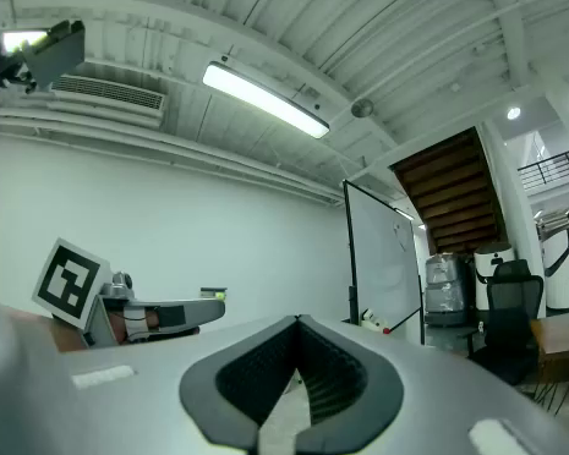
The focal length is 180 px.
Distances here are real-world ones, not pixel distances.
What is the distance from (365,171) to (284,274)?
183.1 centimetres

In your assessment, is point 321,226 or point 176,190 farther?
point 321,226

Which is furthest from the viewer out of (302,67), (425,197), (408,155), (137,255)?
(425,197)

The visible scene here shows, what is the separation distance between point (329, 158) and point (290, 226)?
3.881 feet

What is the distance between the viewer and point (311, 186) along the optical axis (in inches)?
103.20

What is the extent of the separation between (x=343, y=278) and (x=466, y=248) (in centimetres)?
228.5

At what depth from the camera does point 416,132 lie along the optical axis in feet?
5.709

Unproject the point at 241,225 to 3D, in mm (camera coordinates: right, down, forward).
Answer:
(-564, -24, 2410)

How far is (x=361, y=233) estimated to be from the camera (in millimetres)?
950

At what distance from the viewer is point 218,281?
6.800 ft

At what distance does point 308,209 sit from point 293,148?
111.0cm

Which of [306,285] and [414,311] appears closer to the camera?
[414,311]

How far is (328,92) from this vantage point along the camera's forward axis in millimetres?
1350

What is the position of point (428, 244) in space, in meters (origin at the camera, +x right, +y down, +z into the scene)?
(2.651, 0.309, 2.835)

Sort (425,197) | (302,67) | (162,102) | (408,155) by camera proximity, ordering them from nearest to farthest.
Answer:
1. (302,67)
2. (162,102)
3. (408,155)
4. (425,197)

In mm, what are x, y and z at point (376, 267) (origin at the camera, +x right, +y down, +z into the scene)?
(523, 229, 970)

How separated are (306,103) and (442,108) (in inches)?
60.31

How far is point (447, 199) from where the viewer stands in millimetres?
2306

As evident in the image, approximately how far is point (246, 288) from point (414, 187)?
9.378 feet

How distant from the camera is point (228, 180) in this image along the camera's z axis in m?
2.478

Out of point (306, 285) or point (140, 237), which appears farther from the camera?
point (306, 285)

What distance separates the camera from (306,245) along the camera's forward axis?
2.902 m

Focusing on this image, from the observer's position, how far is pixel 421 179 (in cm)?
232.7
